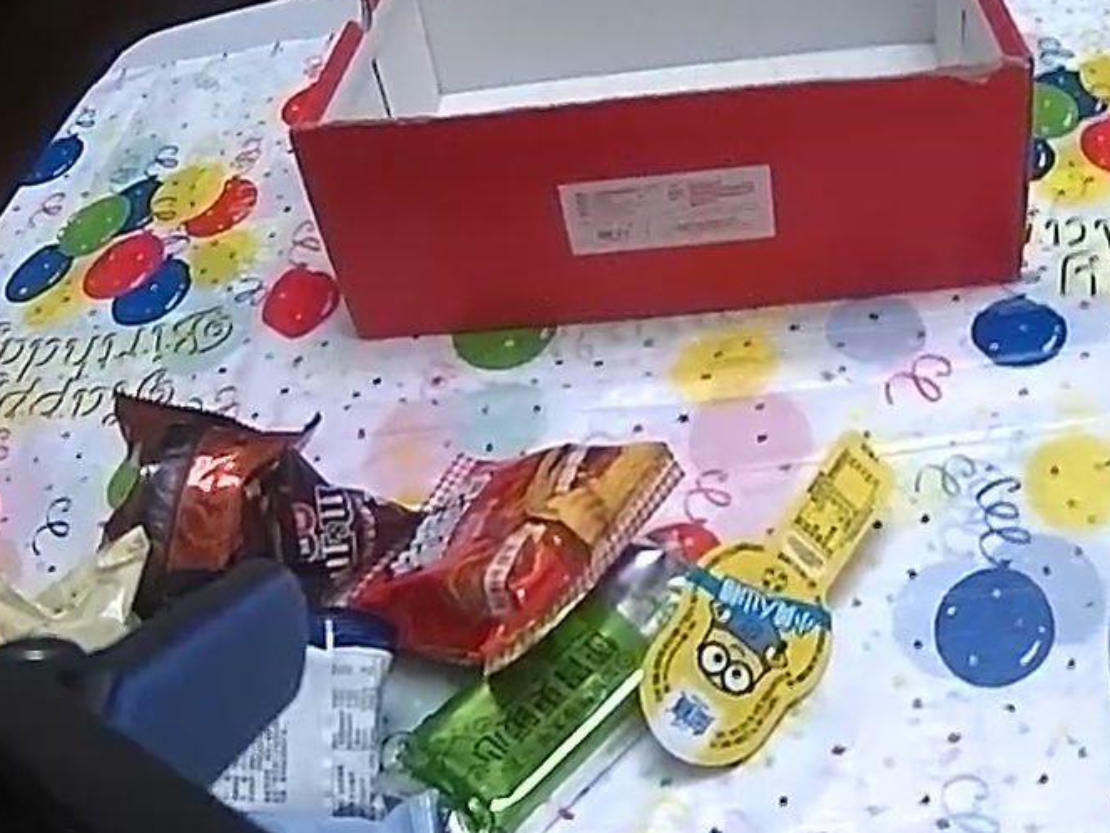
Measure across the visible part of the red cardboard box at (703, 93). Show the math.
Physical size ≈ 27.5 cm
Edges: (289, 130), (1029, 65)
Size in pixels = √((1029 − 289)² + (130 − 65)²) = 743 px
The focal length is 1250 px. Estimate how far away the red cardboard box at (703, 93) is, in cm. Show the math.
Depth = focal length × physical size ÷ size in pixels = 1250 × 27.5 ÷ 743 = 46.3 cm
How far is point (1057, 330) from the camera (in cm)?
47.6
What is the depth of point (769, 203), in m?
0.47
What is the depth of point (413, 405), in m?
0.48
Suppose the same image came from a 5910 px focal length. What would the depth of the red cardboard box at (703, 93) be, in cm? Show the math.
Depth = focal length × physical size ÷ size in pixels = 5910 × 27.5 ÷ 743 = 218.7 cm
